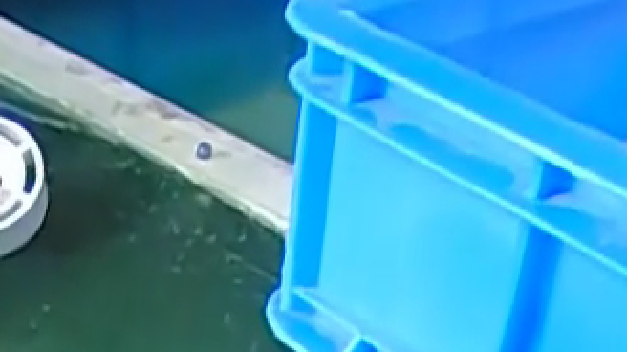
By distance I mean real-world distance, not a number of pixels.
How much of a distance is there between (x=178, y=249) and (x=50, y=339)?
0.071 metres

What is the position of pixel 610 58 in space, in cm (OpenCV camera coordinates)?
(11.7, -4.6, 49.2)

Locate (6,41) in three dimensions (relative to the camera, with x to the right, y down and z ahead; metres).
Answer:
(-0.164, -0.072, 0.624)

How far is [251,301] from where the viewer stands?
1.464 ft

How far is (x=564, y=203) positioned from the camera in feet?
1.014

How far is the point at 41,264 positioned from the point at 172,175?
0.077 meters

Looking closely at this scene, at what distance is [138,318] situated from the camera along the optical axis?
44.9 centimetres

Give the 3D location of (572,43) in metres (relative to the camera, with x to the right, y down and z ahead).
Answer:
(0.095, -0.049, 0.458)

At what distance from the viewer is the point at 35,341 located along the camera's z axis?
1.415 feet

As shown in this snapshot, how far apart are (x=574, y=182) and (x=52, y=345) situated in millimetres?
214

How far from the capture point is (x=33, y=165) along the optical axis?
0.470 m

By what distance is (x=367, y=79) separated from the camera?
0.333 m

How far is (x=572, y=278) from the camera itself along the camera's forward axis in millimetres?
318

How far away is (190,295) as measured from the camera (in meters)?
0.458

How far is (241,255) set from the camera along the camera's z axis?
47.2 cm
